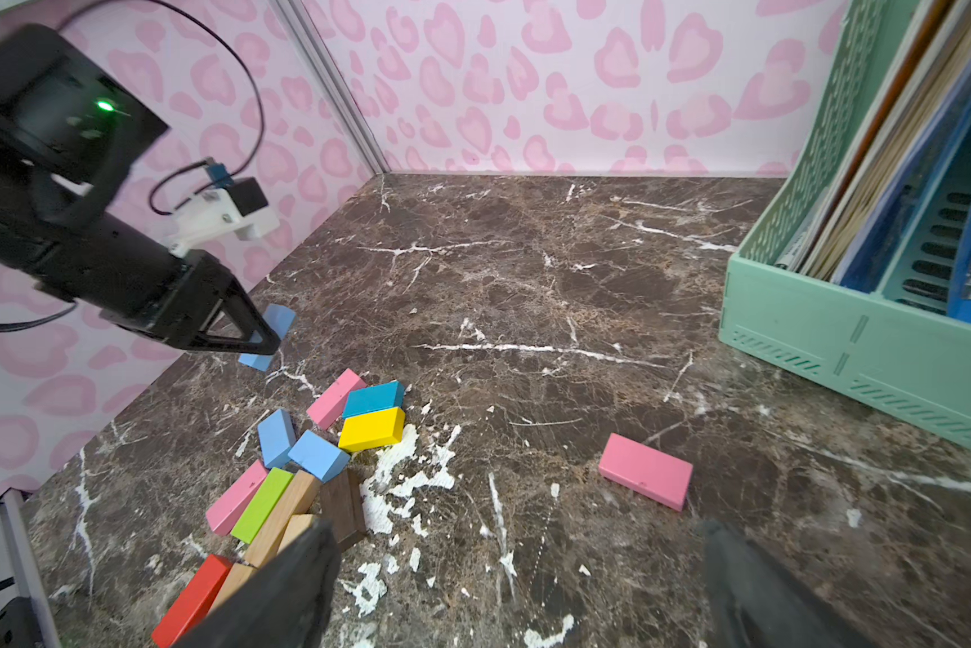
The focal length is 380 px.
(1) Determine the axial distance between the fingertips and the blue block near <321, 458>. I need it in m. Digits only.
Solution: 0.210
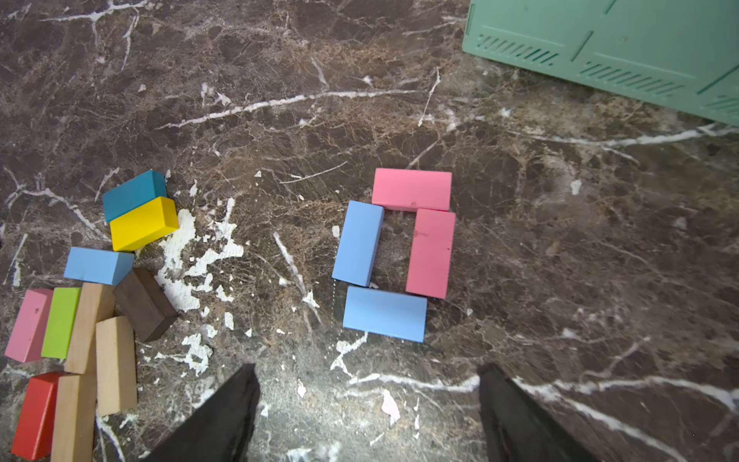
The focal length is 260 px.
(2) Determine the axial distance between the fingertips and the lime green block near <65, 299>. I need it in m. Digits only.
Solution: 0.130
